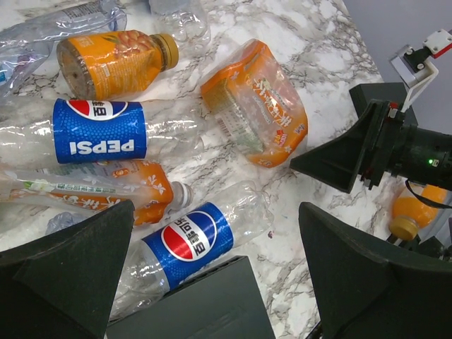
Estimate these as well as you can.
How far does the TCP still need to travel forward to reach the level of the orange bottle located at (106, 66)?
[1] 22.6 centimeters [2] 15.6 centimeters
2
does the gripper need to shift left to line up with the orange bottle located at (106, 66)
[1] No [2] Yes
2
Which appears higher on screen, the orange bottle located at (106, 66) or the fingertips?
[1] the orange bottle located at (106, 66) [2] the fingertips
1
